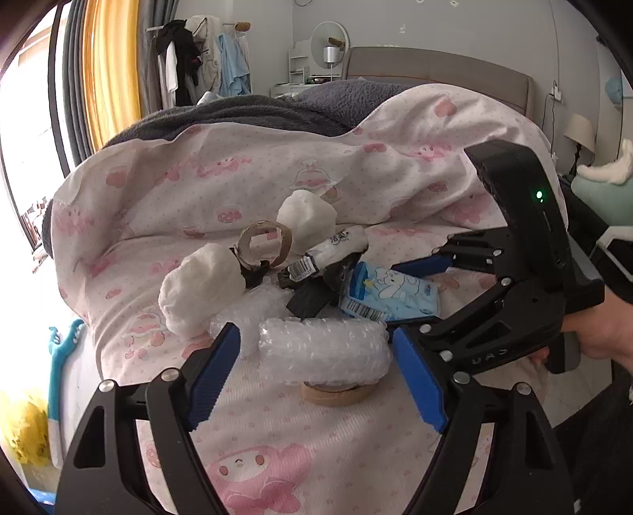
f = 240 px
1. What distance separates point (425, 401) from the camera in cm? Digits only.
7.3
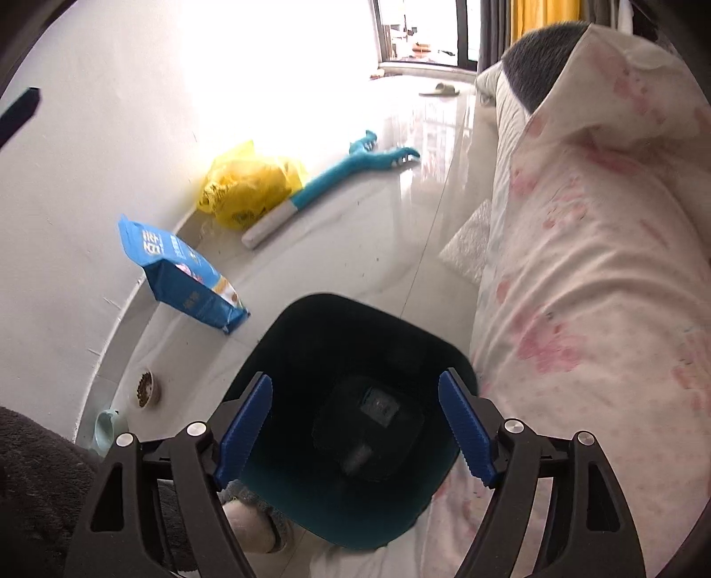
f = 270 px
2. What distance separates point (245, 380) from the camera in cm? Digits only.
26.0
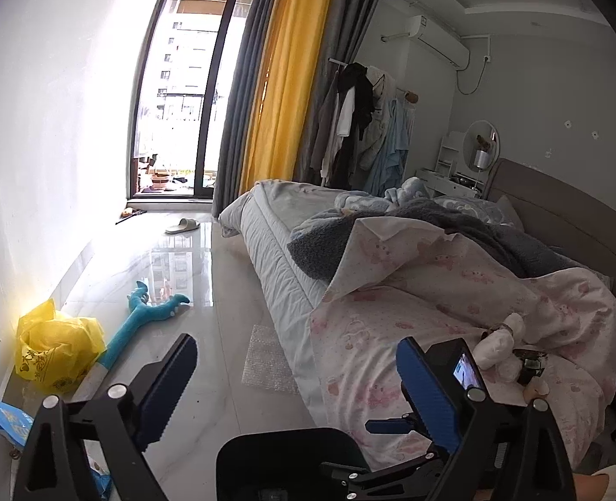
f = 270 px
3. What distance separates point (322, 171) from the camera in cm? Digits only.
192.8
